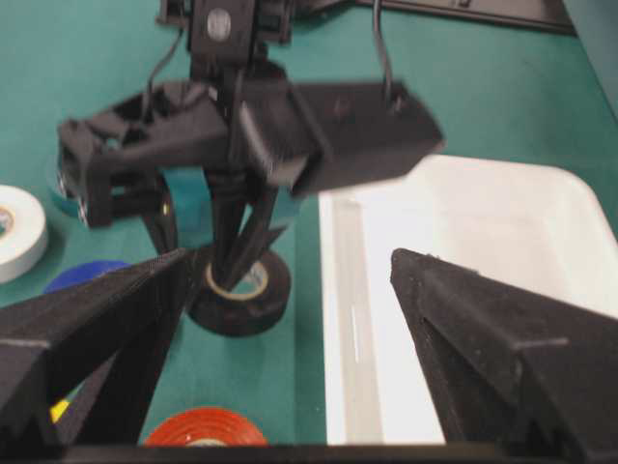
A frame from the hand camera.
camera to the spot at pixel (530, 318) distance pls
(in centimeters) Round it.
10 cm

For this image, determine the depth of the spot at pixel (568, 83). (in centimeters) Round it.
67 cm

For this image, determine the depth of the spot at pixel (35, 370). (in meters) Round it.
0.08 m

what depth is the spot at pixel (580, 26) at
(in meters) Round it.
0.71 m

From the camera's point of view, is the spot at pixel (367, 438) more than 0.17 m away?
yes

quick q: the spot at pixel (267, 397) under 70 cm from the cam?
yes

